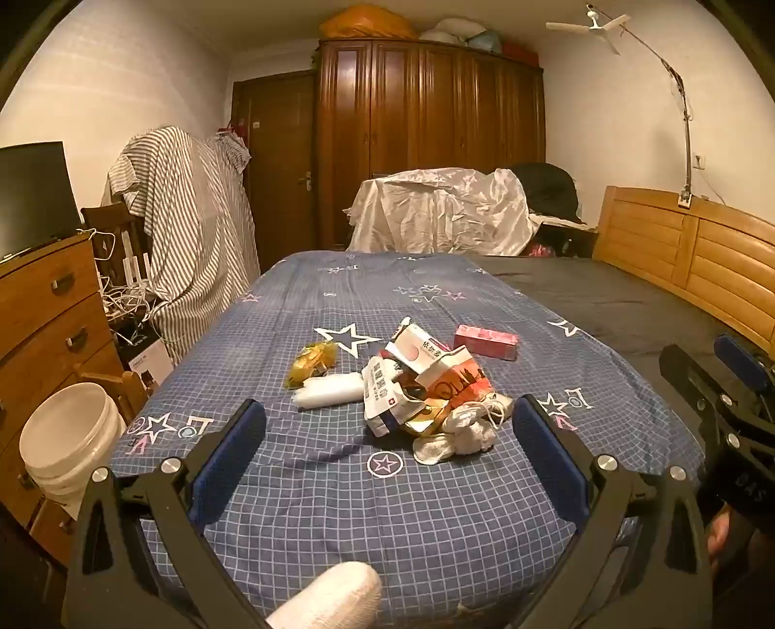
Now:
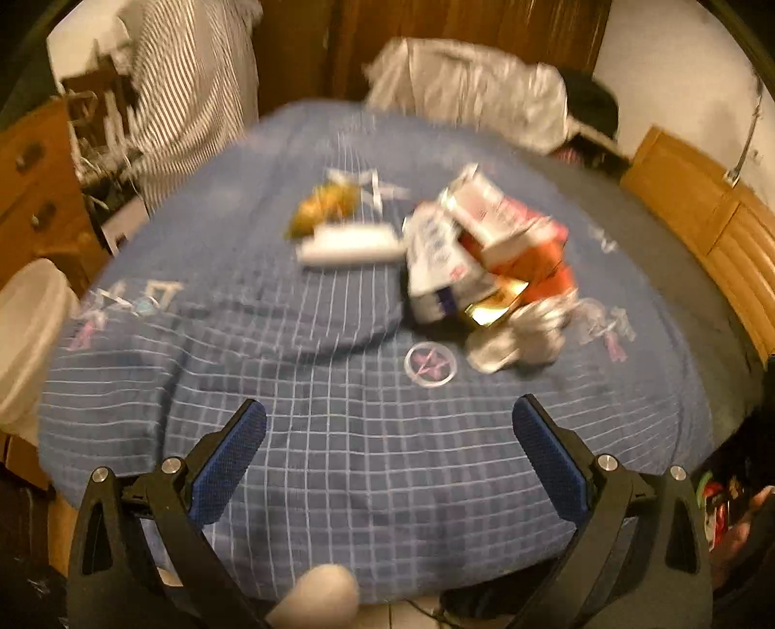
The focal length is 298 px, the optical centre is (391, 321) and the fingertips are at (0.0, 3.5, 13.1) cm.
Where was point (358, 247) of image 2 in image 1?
[335, 392]
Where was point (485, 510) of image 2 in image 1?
[422, 553]
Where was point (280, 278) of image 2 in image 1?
[283, 417]
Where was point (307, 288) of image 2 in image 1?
[301, 421]
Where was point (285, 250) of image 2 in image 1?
[285, 397]
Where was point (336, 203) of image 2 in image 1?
[320, 360]
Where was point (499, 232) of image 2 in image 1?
[425, 365]
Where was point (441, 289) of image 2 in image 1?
[382, 414]
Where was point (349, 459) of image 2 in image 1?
[326, 521]
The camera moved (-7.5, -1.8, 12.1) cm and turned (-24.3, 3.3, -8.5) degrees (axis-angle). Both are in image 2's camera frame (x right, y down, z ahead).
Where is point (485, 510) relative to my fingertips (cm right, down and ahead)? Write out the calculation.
In image 1: (422, 553)
Lens distortion: too large to triangulate
Depth by eye ≈ 17.0 cm
Right of the camera ≈ 6.6 cm
Down from the camera ≈ 13.3 cm
Offset = (right, down, depth) − fingertips = (6.6, 13.3, 17.0) − (0.0, 3.5, 13.1) = (6.6, 9.8, 3.9) cm
Is that point where the fingertips would close? no
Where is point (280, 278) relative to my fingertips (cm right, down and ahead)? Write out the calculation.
In image 1: (283, 417)
Lens distortion: too large to triangulate
Depth by eye ≈ 25.8 cm
Right of the camera ≈ -10.1 cm
Down from the camera ≈ -3.9 cm
Offset = (right, down, depth) − fingertips = (-10.1, -3.9, 25.8) − (0.0, 3.5, 13.1) = (-10.1, -7.4, 12.7) cm
Is that point where the fingertips would close? no
